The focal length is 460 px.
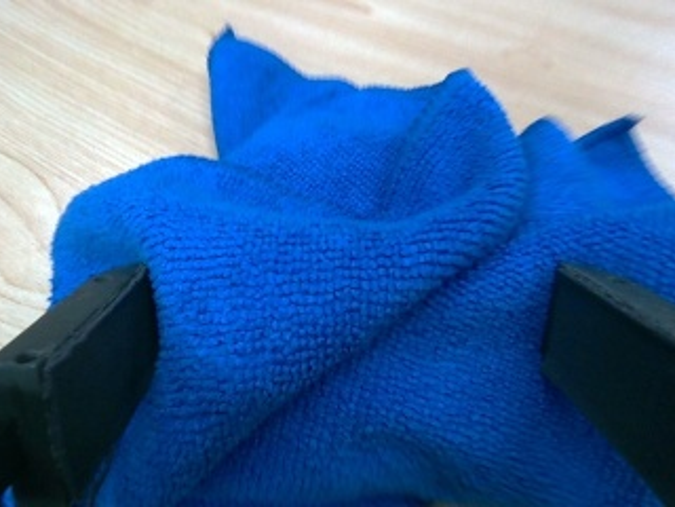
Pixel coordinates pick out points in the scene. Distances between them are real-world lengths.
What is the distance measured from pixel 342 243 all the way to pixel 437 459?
4.7 centimetres

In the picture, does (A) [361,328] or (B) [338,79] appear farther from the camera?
(B) [338,79]

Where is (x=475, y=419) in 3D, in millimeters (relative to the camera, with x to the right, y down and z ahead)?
(27, 32, 91)

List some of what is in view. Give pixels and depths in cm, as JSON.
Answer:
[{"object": "cloth", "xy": [372, 317], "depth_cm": 8.3}]

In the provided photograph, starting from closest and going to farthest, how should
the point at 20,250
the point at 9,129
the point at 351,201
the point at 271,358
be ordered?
the point at 271,358, the point at 351,201, the point at 20,250, the point at 9,129

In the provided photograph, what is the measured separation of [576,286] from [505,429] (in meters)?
0.032

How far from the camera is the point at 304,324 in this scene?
0.265 ft

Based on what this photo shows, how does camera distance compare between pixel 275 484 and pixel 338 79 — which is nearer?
pixel 275 484

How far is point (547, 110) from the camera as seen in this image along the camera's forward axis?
0.619ft

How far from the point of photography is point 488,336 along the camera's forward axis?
0.093 meters

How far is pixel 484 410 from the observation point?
0.091 meters

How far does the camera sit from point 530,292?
0.091 meters

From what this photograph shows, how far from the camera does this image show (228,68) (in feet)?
0.592

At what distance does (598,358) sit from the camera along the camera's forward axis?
3.01 inches

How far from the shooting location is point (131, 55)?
19.8 centimetres

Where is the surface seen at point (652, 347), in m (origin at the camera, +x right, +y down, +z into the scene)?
(0.044, 0.013, 0.066)

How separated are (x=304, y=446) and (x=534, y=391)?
0.047 m

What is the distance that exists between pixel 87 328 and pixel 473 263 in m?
0.069
